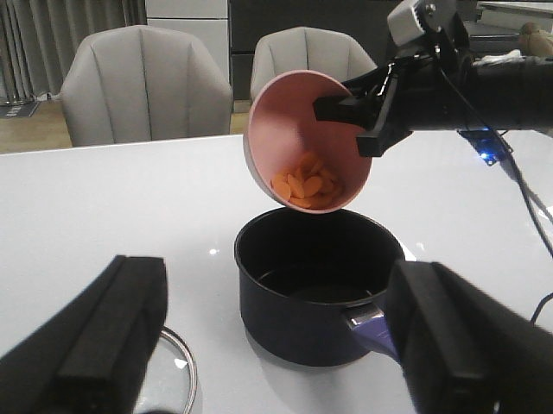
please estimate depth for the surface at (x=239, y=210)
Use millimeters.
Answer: 659
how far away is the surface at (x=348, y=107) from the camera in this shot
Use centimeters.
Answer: 39.1
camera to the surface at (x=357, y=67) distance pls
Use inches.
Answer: 55.7
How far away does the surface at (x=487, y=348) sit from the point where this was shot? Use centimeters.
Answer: 7.8
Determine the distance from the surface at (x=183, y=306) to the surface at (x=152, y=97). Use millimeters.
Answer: 999
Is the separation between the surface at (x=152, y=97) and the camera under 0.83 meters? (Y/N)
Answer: N
